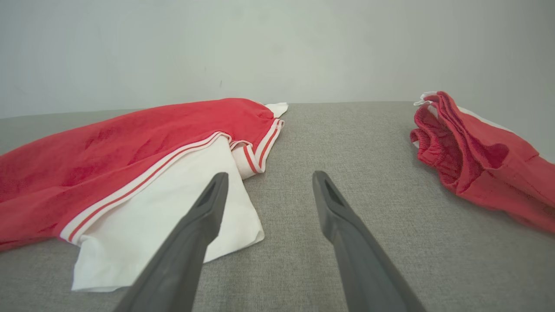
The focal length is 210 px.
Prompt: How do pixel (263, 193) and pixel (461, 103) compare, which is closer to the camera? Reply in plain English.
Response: Of pixel (263, 193) and pixel (461, 103), the camera is closer to pixel (263, 193).

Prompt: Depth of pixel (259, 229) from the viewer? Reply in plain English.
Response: The distance between the lens and pixel (259, 229) is 6.6 inches.

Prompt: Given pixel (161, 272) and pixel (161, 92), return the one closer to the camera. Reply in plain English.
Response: Of pixel (161, 272) and pixel (161, 92), nearest the camera position is pixel (161, 272).

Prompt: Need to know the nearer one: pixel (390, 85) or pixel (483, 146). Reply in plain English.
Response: In the comparison between pixel (390, 85) and pixel (483, 146), the closer to the camera is pixel (483, 146).

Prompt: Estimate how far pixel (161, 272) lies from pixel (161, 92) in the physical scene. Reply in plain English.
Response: The Euclidean distance from pixel (161, 92) to pixel (161, 272) measures 24.0 inches.

